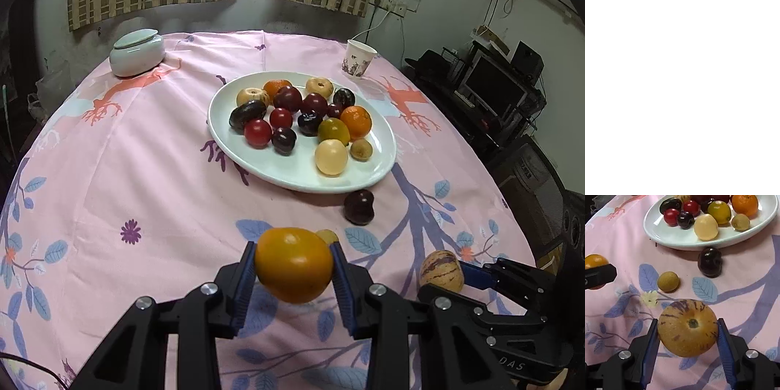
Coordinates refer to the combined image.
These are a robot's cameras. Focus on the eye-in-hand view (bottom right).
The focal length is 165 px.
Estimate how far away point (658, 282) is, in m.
0.214
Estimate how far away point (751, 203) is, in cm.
23.0
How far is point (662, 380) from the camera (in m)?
0.147
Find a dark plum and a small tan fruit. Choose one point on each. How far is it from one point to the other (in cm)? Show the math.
Dark plum: at (709, 262), depth ~ 19.9 cm
Small tan fruit: at (668, 281), depth ~ 20.6 cm
Difference in the image plane ~ 5.6 cm
Depth difference = 20.6 - 19.9 = 0.7 cm
Distance = sqrt(difference in the image plane**2 + depth difference**2) = sqrt(5.6**2 + 0.7**2) = 5.6 cm
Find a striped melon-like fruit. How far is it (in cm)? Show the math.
Pixel: (688, 327)
Opposite edges: (657, 328), (717, 328)
Size in pixels = 717 - 657 = 60 px
Actual size ~ 3.8 cm
Depth = focal length * actual size / size in pixels = 165 * 3.8 / 60 = 10.4 cm
